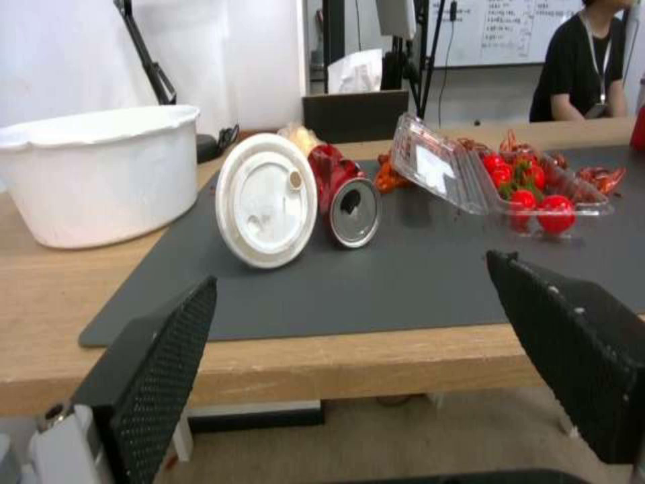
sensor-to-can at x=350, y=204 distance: 317 millimeters
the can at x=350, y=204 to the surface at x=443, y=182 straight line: 130 millimeters
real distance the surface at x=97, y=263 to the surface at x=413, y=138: 398 millimeters
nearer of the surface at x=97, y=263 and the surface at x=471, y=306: The surface at x=471, y=306
